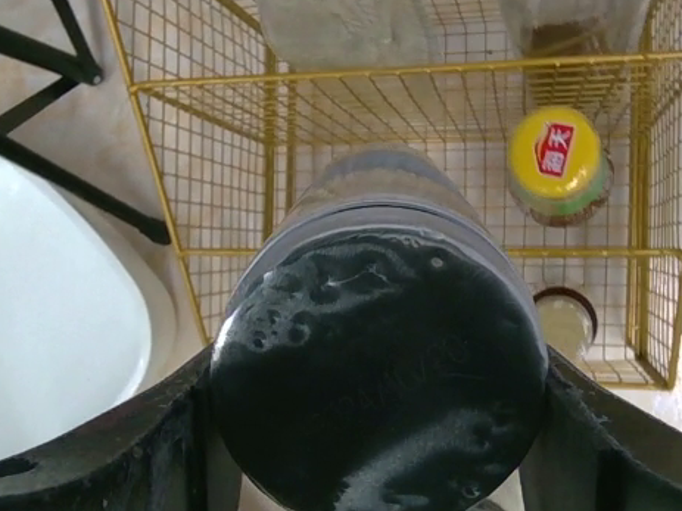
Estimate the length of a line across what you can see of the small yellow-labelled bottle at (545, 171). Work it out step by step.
Real span ≈ 3.6 cm
Opposite edges: (511, 189), (601, 144)
Span in pixels = √((601 - 511)² + (189 - 144)²) = 101 px
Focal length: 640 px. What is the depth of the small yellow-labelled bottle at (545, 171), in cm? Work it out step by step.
Depth = focal length × real span / span in pixels = 640 × 3.6 / 101 = 22.8 cm
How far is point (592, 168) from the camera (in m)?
0.23
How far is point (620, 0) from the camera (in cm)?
22.1
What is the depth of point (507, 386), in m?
0.10
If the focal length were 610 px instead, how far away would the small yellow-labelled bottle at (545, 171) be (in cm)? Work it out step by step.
Depth = focal length × real span / span in pixels = 610 × 3.6 / 101 = 21.7 cm
